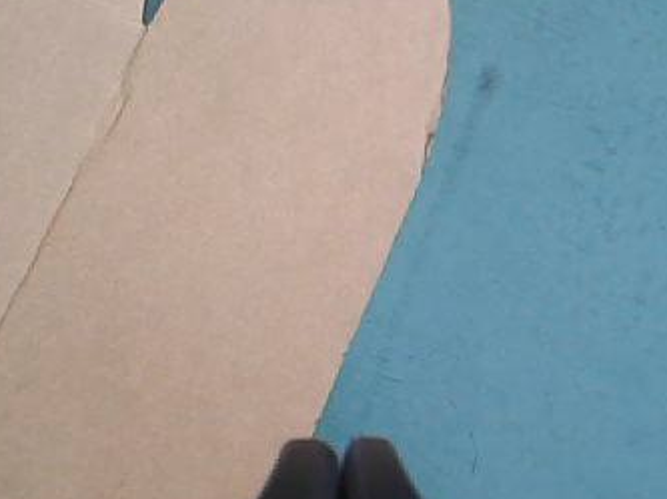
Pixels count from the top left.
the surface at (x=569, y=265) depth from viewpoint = 0.32 m
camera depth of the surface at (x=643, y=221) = 0.32 m
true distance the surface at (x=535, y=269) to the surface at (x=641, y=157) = 0.05 m
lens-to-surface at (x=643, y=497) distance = 0.31 m
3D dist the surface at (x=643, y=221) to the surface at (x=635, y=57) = 0.06 m
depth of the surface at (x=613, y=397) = 0.31 m
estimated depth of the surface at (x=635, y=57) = 0.33 m
